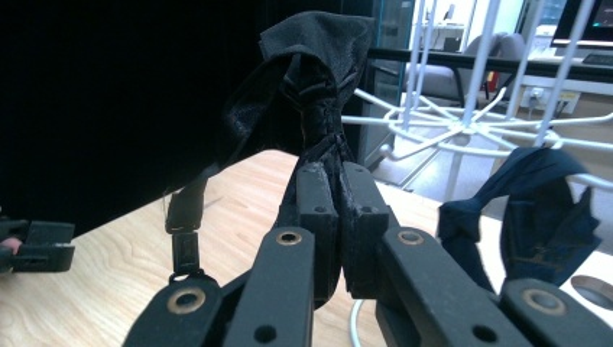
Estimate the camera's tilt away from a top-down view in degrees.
61 degrees
